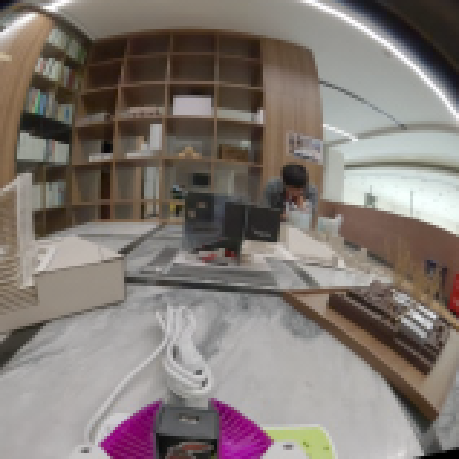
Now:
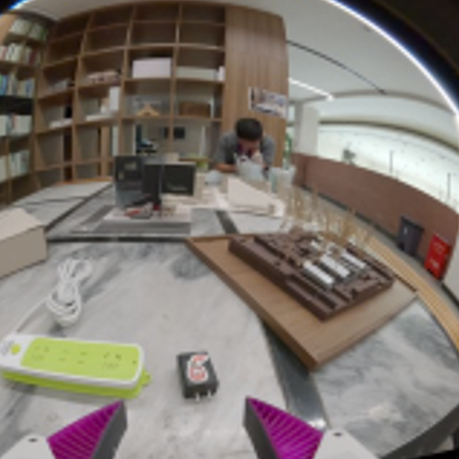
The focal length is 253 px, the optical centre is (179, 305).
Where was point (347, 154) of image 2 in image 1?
[370, 198]
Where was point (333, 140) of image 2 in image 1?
[356, 184]
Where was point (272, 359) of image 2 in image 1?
[407, 417]
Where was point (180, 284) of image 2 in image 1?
[302, 344]
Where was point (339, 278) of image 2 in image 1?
[428, 332]
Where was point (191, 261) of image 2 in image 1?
[298, 317]
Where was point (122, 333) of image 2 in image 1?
[272, 409]
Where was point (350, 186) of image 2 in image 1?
[377, 232]
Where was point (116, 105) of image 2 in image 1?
[158, 143]
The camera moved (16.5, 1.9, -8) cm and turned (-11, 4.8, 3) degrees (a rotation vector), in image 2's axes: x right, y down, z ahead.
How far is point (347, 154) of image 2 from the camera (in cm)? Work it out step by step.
Match in image 1: (370, 198)
Lens distortion: too large to triangulate
Depth ≈ 474.4 cm
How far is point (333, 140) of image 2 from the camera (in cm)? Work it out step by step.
Match in image 1: (356, 184)
Lens distortion: too large to triangulate
Depth ≈ 500.2 cm
